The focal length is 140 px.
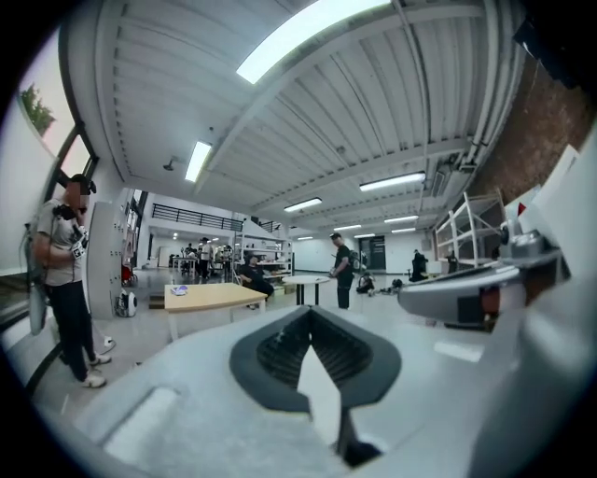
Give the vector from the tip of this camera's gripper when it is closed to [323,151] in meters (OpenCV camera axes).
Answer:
(0.287, -1.354, 1.811)

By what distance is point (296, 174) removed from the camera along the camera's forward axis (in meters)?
2.542

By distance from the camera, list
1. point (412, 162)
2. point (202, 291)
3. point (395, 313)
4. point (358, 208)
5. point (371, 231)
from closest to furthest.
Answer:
point (202, 291) < point (412, 162) < point (395, 313) < point (358, 208) < point (371, 231)

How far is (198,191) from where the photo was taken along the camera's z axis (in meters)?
2.643

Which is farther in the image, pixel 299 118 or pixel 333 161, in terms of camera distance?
pixel 333 161

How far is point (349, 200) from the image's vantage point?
12.263 feet

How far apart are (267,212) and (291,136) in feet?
9.357

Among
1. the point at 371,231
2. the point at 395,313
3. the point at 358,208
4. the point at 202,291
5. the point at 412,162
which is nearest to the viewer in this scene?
the point at 202,291

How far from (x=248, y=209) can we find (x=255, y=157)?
2266mm

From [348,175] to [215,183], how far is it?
9.054 feet

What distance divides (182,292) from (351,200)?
156.90 inches

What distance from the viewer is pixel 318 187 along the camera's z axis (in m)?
2.682

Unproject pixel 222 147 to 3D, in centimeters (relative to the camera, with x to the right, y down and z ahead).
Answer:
(-105.2, -117.7, 148.9)

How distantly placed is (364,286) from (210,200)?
16.469ft

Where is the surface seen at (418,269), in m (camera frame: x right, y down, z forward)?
(3.176, 0.879, 3.216)

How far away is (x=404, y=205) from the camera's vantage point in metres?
3.764

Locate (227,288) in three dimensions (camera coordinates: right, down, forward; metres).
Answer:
(-0.930, 0.624, 1.531)

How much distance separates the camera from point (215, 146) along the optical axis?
165.2cm

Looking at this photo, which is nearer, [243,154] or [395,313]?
[243,154]

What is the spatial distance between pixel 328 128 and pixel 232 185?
237.0cm

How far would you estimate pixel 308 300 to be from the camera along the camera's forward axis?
10.729ft

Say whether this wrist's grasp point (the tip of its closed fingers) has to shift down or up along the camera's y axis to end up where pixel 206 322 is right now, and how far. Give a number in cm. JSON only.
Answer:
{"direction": "down", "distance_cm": 129.5}

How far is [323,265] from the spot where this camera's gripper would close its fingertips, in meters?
5.152

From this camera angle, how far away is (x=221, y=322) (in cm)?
187.4

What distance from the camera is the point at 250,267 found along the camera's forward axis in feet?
10.084

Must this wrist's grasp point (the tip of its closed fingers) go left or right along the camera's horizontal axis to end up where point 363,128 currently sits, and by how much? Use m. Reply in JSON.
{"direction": "right", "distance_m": 0.740}

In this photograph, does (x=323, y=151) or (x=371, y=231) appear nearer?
(x=323, y=151)
